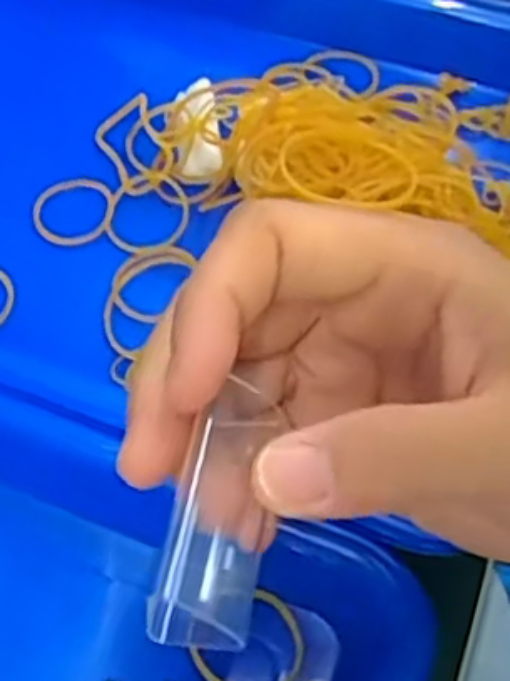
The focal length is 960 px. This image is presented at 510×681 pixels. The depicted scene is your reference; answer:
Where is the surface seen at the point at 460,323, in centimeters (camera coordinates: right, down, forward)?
(4.2, -0.3, 20.8)

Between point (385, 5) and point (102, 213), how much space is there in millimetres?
158

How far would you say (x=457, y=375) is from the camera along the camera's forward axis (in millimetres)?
208

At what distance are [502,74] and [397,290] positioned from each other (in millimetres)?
250

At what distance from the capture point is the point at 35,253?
0.356 m

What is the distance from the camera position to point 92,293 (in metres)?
0.346

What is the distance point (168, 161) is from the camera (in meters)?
0.374

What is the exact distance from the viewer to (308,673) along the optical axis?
265 millimetres

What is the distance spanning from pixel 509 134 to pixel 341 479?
267 millimetres

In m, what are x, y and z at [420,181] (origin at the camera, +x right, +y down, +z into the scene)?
(0.055, -0.054, 0.343)

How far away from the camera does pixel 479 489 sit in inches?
7.55

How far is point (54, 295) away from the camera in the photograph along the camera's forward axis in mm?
345

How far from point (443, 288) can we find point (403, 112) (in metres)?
0.208

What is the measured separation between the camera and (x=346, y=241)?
0.666 ft

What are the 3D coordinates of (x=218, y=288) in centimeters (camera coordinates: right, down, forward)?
(-0.8, -1.0, 19.1)

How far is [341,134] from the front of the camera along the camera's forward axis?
355 mm
